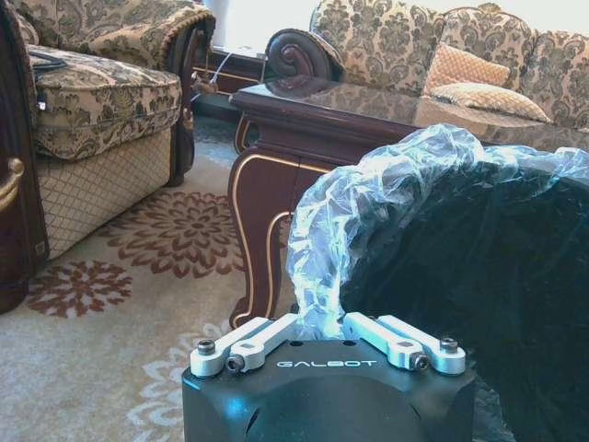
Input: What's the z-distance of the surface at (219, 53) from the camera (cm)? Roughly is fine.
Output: 182
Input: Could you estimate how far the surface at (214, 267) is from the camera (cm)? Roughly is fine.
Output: 103
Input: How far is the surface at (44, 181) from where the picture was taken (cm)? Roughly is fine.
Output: 77
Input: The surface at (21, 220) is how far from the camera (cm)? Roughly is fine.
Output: 71
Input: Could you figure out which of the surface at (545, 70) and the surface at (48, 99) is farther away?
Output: surface at (545, 70)
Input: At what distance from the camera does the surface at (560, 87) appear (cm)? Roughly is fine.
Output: 208
